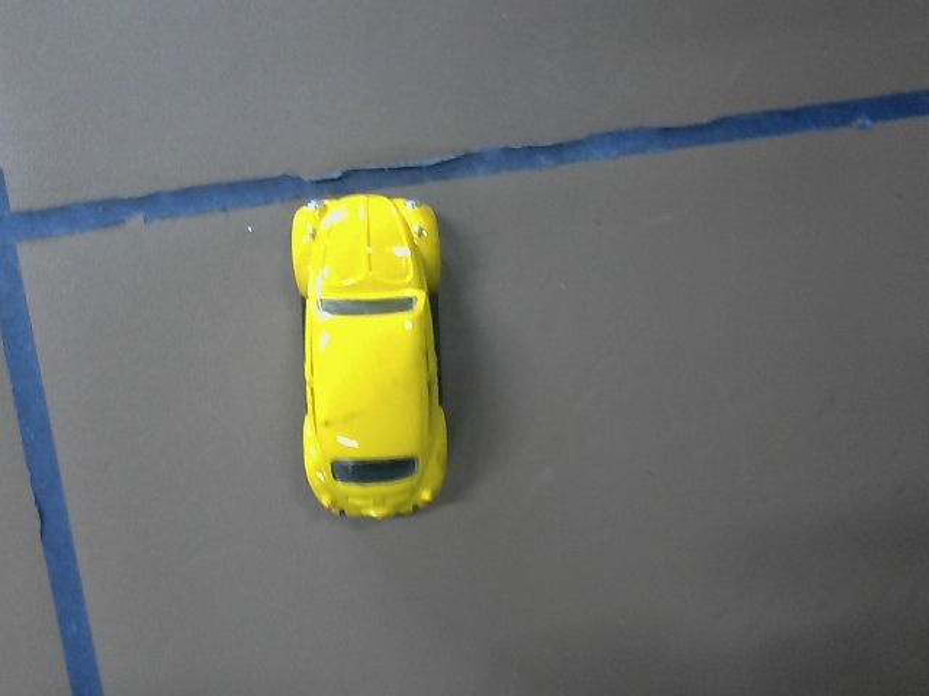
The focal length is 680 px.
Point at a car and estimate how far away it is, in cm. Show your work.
Location: (366, 253)
Endpoints: (364, 194), (375, 516)
Apparent size = sqrt((375 - 364)**2 + (516 - 194)**2) = 322 px
Physical size ~ 10.5 cm
Depth = focal length * physical size / apparent size = 680 * 10.5 / 322 = 22.2 cm
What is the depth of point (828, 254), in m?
0.254
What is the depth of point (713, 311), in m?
0.249
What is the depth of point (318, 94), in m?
0.233
